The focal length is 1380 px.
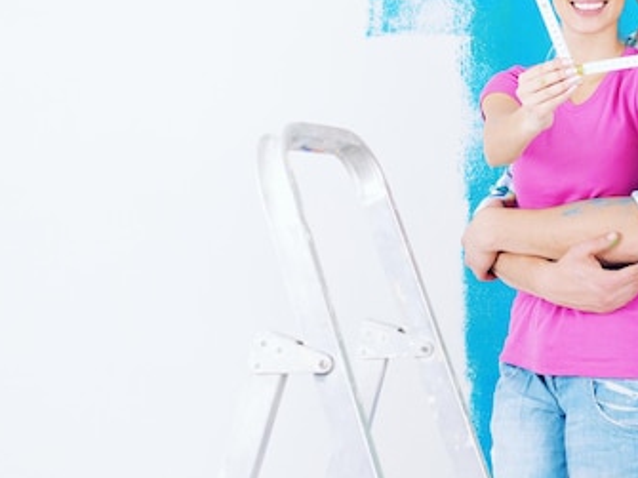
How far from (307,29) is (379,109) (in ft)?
0.67

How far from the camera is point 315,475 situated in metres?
2.52

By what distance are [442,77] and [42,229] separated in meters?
0.81

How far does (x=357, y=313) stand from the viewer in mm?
2500

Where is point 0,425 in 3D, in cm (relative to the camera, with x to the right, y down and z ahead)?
(-61, 35, 262)

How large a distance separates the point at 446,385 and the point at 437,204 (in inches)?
38.5

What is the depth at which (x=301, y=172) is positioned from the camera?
2515 millimetres

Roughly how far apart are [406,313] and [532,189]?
324 mm

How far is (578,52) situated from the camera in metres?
1.76

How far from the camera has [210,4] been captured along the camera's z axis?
8.41 ft

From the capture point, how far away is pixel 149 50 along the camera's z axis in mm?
2584

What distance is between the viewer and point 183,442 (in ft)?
8.43

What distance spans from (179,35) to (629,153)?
1.13 meters

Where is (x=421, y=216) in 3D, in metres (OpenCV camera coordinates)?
(0.18, -0.04, 2.46)

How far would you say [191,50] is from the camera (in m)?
2.57

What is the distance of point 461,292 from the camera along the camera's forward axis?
245 centimetres

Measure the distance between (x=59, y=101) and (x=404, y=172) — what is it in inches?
26.8

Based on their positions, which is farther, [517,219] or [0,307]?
[0,307]

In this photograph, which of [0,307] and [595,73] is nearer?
[595,73]

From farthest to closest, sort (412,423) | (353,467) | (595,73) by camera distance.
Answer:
(412,423), (595,73), (353,467)

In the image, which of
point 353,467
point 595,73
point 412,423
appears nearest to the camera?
point 353,467

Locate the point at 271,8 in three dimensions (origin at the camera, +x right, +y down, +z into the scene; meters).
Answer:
(-0.09, -0.43, 2.54)
